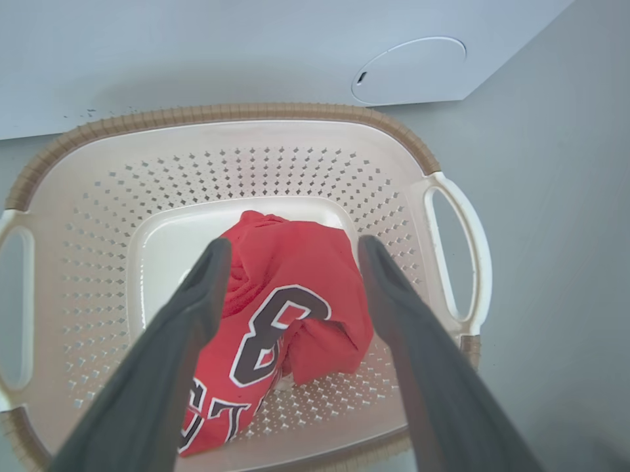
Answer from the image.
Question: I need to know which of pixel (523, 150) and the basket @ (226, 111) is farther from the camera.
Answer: Pixel (523, 150).

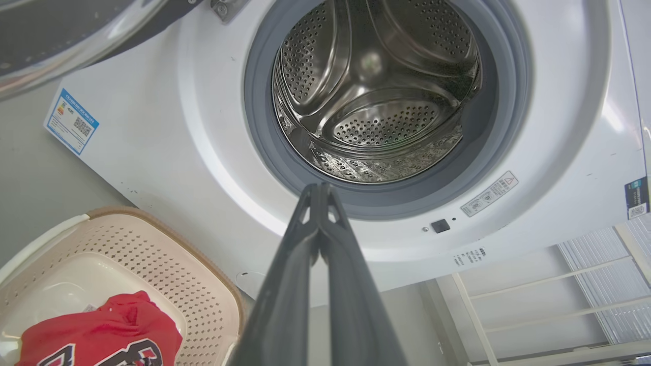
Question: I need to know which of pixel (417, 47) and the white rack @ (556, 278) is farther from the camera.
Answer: The white rack @ (556, 278).

